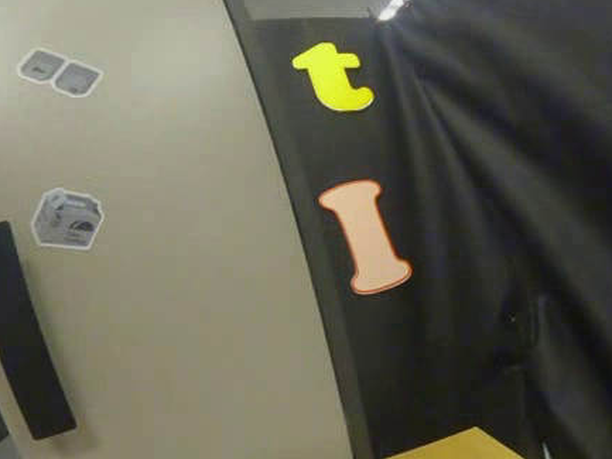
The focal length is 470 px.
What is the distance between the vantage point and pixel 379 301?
1.06 meters

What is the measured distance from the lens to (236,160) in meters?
0.34

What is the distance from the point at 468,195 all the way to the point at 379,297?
0.39m

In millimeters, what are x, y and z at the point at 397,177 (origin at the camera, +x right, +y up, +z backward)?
(246, 165, -1193)

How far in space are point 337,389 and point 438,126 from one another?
105.3cm

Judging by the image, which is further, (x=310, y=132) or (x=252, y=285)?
(x=310, y=132)

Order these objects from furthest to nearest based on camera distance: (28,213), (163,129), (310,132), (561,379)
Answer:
(310,132) > (561,379) > (163,129) > (28,213)

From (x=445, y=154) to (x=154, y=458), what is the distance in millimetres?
1115

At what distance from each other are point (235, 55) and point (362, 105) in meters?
0.94

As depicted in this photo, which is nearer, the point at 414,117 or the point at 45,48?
the point at 45,48

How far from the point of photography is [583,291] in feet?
2.71

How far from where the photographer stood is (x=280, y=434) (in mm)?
322

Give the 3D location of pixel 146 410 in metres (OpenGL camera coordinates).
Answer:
(-0.114, -0.144, -0.283)

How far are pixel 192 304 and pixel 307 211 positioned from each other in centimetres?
12.0

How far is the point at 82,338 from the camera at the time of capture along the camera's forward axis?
0.899ft

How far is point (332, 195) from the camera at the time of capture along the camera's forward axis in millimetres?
1093

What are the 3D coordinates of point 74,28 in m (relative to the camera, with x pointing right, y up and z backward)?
(-0.178, 0.202, -0.308)

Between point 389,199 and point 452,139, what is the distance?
28.0 cm

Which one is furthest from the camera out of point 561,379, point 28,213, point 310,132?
point 310,132

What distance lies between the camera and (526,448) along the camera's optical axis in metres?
0.93

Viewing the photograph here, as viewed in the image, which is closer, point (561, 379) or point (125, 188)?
point (125, 188)

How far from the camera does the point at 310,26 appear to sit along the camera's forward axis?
1.32m

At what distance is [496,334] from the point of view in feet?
3.40
